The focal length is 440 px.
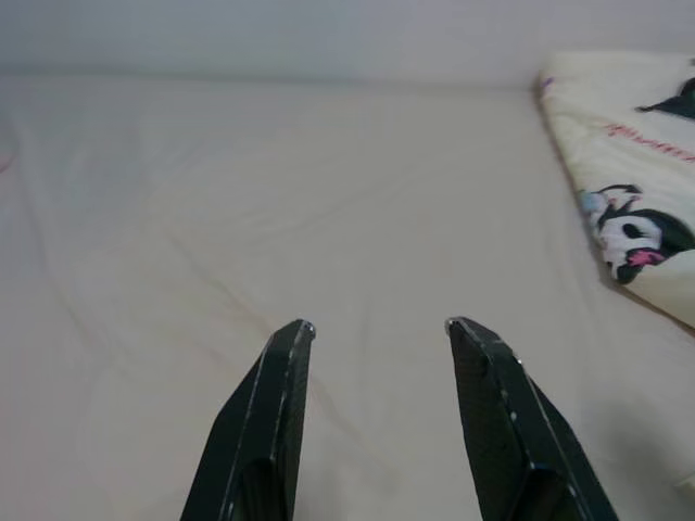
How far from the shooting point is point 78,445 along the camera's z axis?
422 millimetres

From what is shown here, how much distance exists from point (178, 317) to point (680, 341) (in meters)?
0.565

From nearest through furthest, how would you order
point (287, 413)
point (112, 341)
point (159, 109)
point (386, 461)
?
point (287, 413), point (386, 461), point (112, 341), point (159, 109)

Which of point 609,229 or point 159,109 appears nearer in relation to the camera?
point 609,229

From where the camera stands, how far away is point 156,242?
1.962ft

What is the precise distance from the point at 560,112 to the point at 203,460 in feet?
2.835

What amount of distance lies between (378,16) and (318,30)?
118mm

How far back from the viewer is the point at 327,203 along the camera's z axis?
0.654 m

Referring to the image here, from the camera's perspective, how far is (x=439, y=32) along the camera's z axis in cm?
84.7

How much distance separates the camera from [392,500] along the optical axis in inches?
15.29

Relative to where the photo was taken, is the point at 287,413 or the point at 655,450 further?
the point at 655,450

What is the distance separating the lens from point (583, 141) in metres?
0.704

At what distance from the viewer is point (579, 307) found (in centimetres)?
52.0

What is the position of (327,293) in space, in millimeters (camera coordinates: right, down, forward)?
(-27, 39, 538)

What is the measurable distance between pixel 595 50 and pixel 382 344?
75.1cm

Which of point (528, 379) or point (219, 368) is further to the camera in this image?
point (219, 368)

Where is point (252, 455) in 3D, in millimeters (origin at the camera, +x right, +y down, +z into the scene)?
(-15, 29, 66)

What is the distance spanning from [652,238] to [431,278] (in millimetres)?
267

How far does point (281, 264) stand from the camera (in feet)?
1.869

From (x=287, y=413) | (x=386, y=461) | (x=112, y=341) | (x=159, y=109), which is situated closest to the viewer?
(x=287, y=413)

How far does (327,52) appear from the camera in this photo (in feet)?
2.903

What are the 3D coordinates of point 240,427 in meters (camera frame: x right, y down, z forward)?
(-0.018, 0.027, 0.071)

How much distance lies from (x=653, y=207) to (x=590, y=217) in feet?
0.239
